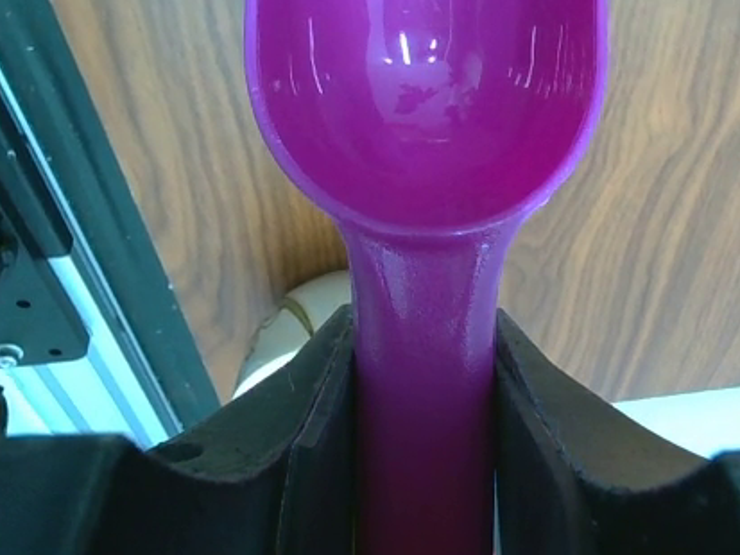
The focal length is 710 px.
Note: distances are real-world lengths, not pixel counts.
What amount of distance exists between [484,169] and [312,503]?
0.060m

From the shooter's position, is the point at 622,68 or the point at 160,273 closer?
the point at 622,68

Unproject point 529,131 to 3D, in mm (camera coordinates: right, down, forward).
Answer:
(26, -24, 113)

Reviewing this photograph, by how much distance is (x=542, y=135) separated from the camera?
0.111m

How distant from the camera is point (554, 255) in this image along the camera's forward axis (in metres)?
0.361

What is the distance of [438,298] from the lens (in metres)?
0.107

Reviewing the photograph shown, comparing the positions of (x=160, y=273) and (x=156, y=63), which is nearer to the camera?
(x=156, y=63)

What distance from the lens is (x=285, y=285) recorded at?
36.6 cm

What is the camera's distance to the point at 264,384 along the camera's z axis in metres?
0.101

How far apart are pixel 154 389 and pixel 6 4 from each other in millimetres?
246

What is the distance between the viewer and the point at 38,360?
38.1cm

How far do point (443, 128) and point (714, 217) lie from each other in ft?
0.932

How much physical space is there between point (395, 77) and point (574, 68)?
0.030 metres

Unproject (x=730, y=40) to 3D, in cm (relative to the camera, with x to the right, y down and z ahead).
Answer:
(14.5, -9.6, 26.6)

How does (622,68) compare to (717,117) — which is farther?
(717,117)

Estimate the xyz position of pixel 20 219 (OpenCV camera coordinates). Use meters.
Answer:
(-0.149, -0.025, 0.313)

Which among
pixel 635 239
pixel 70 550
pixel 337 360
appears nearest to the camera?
pixel 70 550

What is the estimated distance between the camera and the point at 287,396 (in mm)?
95

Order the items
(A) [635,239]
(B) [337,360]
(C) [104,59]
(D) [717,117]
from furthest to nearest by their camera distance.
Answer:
1. (A) [635,239]
2. (D) [717,117]
3. (C) [104,59]
4. (B) [337,360]

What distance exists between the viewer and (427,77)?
0.118 m

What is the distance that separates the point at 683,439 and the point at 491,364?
0.502m

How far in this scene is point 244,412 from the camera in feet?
0.295

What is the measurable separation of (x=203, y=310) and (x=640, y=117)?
0.236 metres
